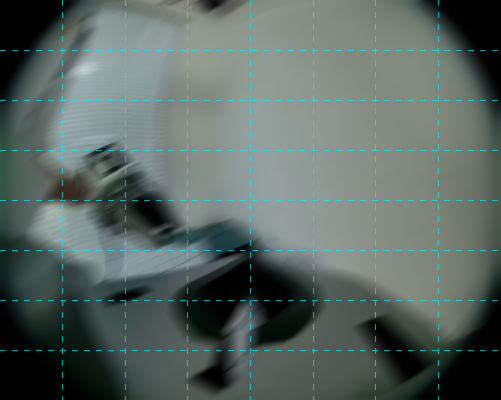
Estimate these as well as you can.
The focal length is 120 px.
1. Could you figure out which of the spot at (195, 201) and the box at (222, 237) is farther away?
The spot at (195, 201) is further.
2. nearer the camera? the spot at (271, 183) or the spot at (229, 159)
The spot at (271, 183), I think.
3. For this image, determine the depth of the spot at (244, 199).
Estimated at 55.0 cm.
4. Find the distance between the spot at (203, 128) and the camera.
That's 59.5 cm.
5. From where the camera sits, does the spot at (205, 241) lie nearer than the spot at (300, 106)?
no
